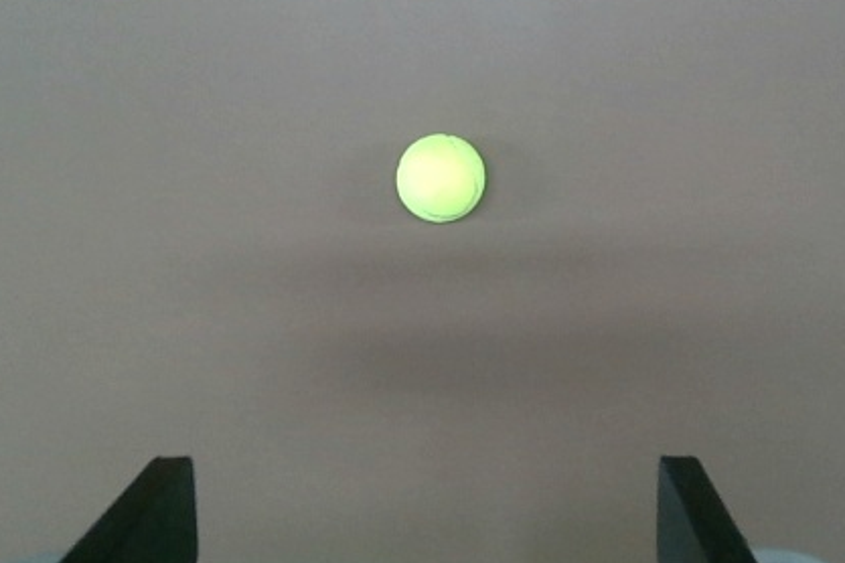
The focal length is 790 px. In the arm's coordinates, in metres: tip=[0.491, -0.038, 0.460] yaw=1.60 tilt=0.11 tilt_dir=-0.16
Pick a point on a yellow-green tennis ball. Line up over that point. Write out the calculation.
Yellow-green tennis ball: pixel (442, 169)
Going straight down, the gripper lands at: (477, 138)
Offset right in the image ~ -0.024 m
Offset up in the image ~ -0.014 m
Image right, in the arm's axes = (cos(yaw), sin(yaw)) = (cos(1.60), sin(1.60)) = (-0.029, 1.000)
Image up, in the arm's axes = (-sin(yaw), cos(yaw)) = (-1.000, -0.029)
Move = offset right * image right + offset up * image up = -0.024 * (-0.029, 1.000) + (-0.014) * (-1.000, -0.029) = (0.015, -0.024) m
Target = tip + move = (0.491, -0.038) + (0.015, -0.024) = (0.506, -0.062) m
Length of the move = sqrt(0.015**2 + (-0.024)**2) = 0.028 m
Lined up before the move (within 0.02 m)? 0.028 >= 0.02, so no
